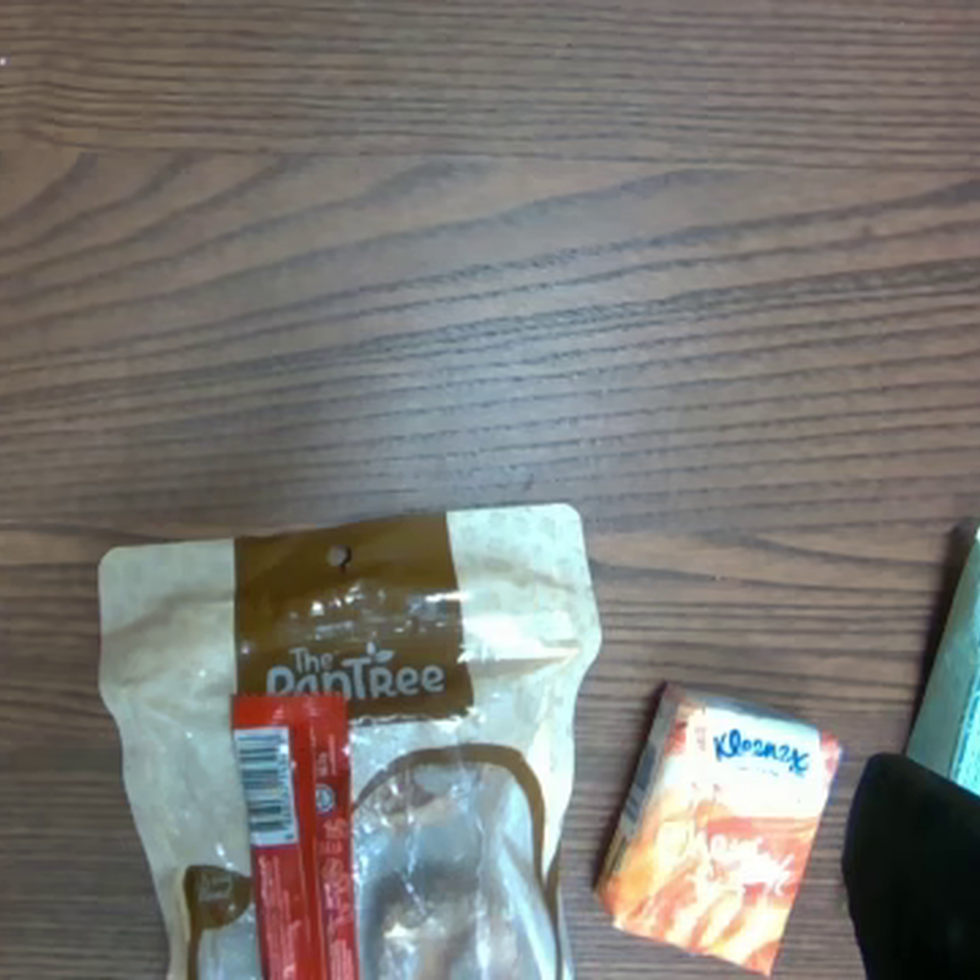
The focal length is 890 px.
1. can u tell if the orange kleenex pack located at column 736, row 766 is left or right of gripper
right
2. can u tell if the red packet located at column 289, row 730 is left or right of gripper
left
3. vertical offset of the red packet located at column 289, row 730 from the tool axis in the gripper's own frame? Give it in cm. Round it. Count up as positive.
-10
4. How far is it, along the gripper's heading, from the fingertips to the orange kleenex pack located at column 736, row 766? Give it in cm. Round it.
13
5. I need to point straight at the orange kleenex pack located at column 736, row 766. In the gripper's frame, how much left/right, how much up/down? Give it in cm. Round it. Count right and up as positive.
11, -12
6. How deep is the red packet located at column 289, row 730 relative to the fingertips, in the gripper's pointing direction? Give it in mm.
127
